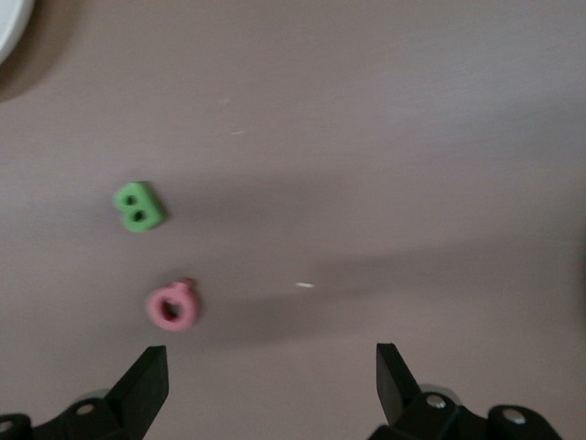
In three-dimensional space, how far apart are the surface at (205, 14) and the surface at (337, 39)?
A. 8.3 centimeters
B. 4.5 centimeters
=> A
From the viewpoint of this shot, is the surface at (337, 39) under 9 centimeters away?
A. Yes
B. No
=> B
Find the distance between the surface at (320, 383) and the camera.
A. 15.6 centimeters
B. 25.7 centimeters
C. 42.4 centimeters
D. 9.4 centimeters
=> B
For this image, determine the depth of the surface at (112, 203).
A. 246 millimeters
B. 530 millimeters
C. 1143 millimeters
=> A
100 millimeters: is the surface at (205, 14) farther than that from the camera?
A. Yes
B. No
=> A
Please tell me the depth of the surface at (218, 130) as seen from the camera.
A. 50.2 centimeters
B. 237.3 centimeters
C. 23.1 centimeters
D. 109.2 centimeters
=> C
